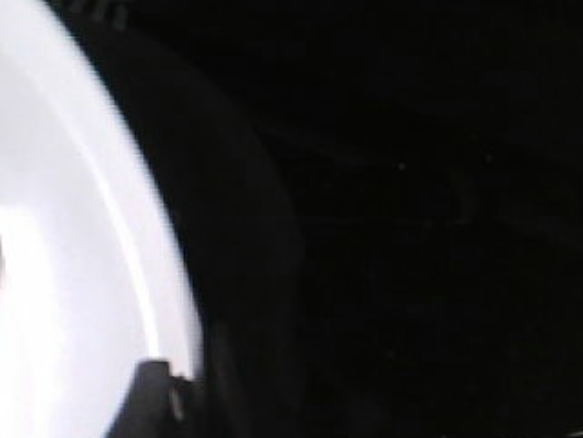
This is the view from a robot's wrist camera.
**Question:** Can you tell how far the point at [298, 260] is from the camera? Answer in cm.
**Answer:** 18.7

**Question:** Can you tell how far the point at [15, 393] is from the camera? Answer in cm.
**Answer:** 13.1

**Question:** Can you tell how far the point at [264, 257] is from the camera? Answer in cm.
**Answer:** 18.6

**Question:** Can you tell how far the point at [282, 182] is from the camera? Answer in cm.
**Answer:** 18.7

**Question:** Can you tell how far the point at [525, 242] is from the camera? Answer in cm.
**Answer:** 18.3

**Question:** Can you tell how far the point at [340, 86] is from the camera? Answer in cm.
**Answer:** 18.6

